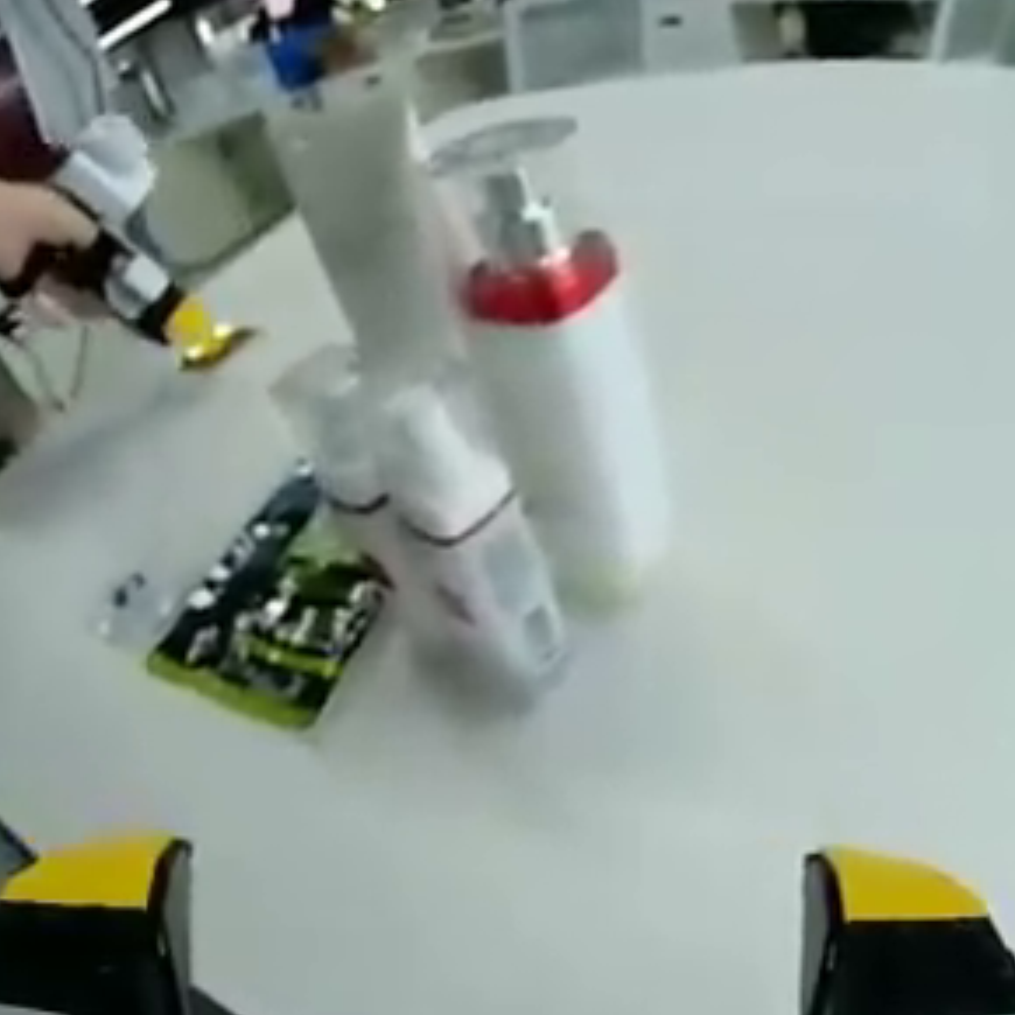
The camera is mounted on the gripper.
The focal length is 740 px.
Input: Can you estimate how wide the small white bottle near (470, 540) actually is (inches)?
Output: 1.3 in.
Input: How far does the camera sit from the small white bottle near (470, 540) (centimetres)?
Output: 19.6 cm.
